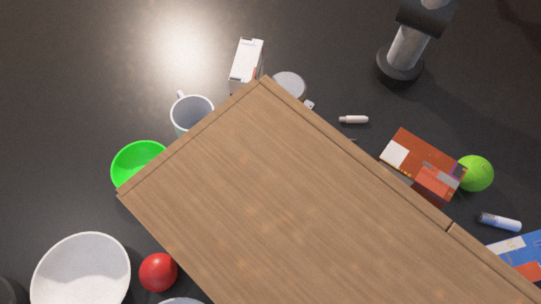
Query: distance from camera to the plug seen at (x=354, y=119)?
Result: The camera is 0.722 meters from the plug seen at (x=354, y=119).
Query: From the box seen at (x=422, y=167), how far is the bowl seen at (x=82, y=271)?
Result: It comes to 0.572 meters.
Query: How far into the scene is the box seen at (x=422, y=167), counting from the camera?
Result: About 0.611 meters.
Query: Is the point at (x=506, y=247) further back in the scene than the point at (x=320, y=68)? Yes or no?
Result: no
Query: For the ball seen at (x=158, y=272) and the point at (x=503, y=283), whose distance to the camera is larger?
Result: My answer is the ball seen at (x=158, y=272).
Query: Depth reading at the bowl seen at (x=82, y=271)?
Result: 0.589 meters, roughly.
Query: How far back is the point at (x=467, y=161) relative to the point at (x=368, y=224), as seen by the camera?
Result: The point at (x=467, y=161) is 0.295 meters farther back.
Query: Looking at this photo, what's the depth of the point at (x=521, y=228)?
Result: It's 0.648 meters away.
